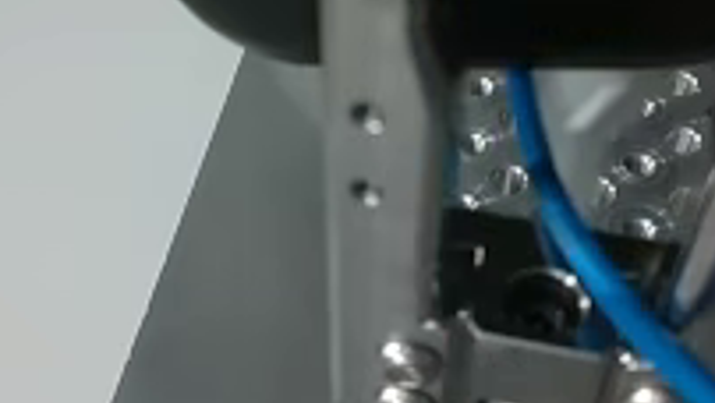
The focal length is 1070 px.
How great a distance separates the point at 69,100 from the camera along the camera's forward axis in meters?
0.285

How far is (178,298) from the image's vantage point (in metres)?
0.230

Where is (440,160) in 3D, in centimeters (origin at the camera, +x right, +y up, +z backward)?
(0.5, 0.3, -6.6)

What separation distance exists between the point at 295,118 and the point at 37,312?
0.246ft

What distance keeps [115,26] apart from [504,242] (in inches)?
9.61

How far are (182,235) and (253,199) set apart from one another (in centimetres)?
1.8

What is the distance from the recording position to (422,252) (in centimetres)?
7.3

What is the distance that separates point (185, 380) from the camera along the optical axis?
0.713 feet

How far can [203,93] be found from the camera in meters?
0.286

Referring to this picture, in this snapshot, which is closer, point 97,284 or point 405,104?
point 405,104

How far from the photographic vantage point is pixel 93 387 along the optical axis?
0.225 meters

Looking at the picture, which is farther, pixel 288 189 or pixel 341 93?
pixel 288 189

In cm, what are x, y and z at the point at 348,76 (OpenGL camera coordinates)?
(-0.1, 0.7, -6.1)

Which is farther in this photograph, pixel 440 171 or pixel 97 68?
pixel 97 68

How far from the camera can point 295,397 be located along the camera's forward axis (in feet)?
0.705

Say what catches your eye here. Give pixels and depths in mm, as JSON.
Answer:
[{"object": "clip", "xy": [518, 383], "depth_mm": 82}]

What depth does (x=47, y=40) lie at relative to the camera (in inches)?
11.96

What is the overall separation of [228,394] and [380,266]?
0.147 meters
